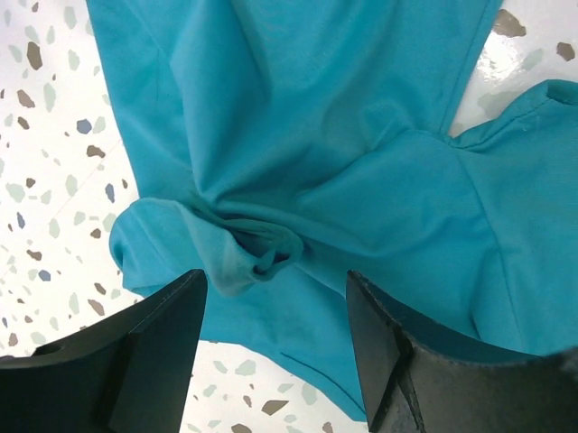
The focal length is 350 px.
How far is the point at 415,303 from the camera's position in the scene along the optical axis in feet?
0.731

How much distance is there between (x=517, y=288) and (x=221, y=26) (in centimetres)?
22.9

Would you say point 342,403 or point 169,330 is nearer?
point 169,330

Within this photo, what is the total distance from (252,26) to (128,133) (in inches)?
4.80

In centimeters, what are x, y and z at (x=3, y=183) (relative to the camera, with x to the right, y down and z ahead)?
(-27.4, -3.4, 32.7)

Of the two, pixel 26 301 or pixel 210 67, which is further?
pixel 26 301

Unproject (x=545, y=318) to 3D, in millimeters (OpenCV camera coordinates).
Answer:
(145, 57, 200)

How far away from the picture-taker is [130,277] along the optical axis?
25.4 cm

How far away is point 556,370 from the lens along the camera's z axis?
37 mm

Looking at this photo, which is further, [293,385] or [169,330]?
[293,385]

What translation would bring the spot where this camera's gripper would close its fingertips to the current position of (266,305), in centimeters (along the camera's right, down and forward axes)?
(-1.2, 3.7, 10.4)

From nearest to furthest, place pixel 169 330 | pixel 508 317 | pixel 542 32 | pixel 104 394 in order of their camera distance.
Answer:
pixel 104 394 < pixel 169 330 < pixel 542 32 < pixel 508 317

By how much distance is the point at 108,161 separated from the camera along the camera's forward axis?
28.4cm

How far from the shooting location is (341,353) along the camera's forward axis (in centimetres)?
24.3

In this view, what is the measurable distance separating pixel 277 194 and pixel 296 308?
0.273 ft

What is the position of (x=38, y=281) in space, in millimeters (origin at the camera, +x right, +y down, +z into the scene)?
(-251, 61, 341)

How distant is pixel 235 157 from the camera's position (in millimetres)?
200

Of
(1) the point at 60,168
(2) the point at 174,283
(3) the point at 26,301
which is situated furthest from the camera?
(3) the point at 26,301

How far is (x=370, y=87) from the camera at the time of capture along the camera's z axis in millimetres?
206

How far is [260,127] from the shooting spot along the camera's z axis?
0.209 metres

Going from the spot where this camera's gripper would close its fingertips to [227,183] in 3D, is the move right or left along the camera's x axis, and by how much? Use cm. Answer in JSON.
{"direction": "left", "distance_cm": 3.0}

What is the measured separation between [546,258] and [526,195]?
3.8cm

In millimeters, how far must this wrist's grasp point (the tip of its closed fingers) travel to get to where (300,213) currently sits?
72

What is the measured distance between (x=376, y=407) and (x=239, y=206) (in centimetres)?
12.7

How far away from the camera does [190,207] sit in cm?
19.7

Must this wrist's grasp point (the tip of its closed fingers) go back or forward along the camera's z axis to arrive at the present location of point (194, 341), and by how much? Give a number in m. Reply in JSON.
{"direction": "back", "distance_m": 0.019}

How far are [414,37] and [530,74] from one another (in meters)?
0.064
